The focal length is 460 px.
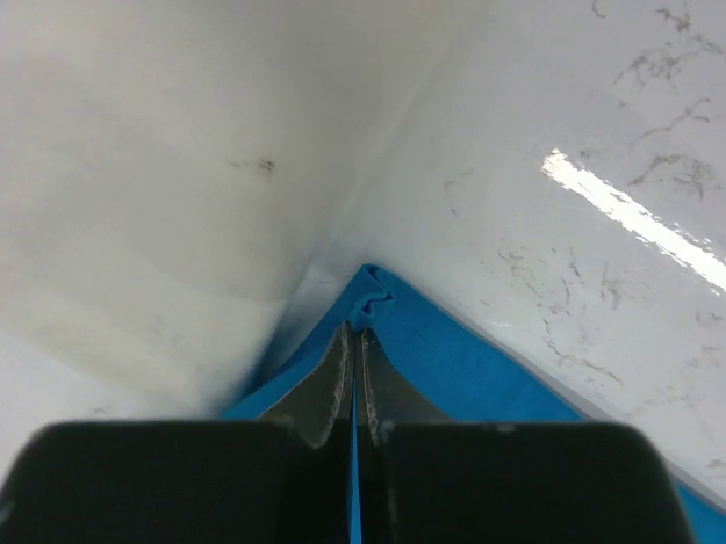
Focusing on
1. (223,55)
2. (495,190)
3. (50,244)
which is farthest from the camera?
(50,244)

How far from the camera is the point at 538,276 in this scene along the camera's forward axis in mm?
152

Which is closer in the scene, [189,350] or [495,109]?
[495,109]

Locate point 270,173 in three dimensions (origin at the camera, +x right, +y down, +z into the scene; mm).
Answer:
(-28, -30, 138)

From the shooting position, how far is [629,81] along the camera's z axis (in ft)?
0.422

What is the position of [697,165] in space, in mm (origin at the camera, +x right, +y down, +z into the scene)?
(98, -31, 131)

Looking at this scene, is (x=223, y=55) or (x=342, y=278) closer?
(x=223, y=55)

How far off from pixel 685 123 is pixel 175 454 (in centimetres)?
15.4

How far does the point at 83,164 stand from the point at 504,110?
13.8 cm

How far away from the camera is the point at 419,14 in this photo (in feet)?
0.427

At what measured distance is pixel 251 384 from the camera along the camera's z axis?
186mm

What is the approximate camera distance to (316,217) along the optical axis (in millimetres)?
154

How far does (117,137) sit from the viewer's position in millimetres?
143

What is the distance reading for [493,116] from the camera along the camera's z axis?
13.9cm

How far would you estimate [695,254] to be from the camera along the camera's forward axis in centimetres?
13.9

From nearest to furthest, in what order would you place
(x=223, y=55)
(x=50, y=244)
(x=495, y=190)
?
(x=223, y=55), (x=495, y=190), (x=50, y=244)

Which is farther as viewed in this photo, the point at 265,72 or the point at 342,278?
the point at 342,278

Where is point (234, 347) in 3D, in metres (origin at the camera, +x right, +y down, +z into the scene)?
(-0.049, 0.029, 0.173)

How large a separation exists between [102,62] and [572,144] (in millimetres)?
144

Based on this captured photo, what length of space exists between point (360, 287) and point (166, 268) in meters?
0.068

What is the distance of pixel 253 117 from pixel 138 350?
106 mm

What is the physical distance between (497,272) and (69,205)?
0.151m

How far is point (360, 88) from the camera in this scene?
0.136 m
